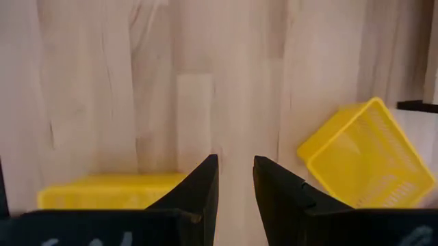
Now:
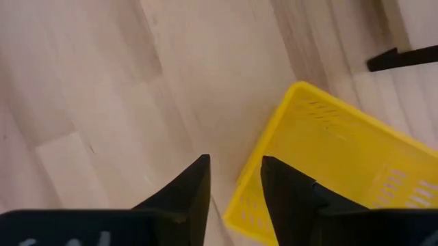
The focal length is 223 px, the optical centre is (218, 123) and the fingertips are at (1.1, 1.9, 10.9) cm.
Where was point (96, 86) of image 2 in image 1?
[236, 47]
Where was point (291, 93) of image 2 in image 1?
[370, 103]
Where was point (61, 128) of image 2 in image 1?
[200, 65]
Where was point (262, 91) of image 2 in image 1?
[334, 94]
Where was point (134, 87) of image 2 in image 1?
[260, 61]
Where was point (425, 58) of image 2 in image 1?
out of view
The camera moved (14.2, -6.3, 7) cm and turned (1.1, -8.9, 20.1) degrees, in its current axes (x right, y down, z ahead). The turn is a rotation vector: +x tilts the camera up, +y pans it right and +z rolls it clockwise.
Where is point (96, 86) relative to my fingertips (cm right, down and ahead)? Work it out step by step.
In image 1: (236, 47)
Lens distortion: small
Without the rotation = (236, 47) rotated by (-1.1, 8.9, -20.1) degrees = (244, 43)
Parallax in x = 244 - 96 = 148 px
Pixels from centre = 244 - 218 = 26 px
Depth = (focal length × move right - pixels from centre × move ahead) / parallax = (223 × 14.2 - 26 × 7) / 148 = (3166.6 - 182) / 148 = 2984.6 / 148 = 20.2 cm
Right of the camera ≈ -11.2 cm
Down from the camera ≈ -3.4 cm
From the fingertips = (right, down, depth) - fingertips = (-11.2, -3.4, 20.2) - (1.1, 1.9, 10.9) = (-12.3, -5.3, 9.3) cm
Between the fingers? no
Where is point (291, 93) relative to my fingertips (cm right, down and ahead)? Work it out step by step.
In image 1: (370, 103)
Lens distortion: small
Without the rotation = (370, 103) rotated by (-1.1, 8.9, -20.1) degrees = (407, 41)
Parallax in x = 407 - 291 = 116 px
Pixels from centre = 407 - 218 = 189 px
Depth = (focal length × move right - pixels from centre × move ahead) / parallax = (223 × 14.2 - 189 × 7) / 116 = (3166.6 - 1323) / 116 = 1843.6 / 116 = 15.9 cm
Right of the camera = (x - centre x) × depth / focal length = (291 - 218) × 15.9 / 223 = 5.2 cm
Down from the camera = (y - centre y) × depth / focal length = (93 - 123) × 15.9 / 223 = -2.1 cm
From the fingertips = (right, down, depth) - fingertips = (5.2, -2.1, 15.9) - (1.1, 1.9, 10.9) = (4.1, -4.0, 5.0) cm
Between the fingers? no
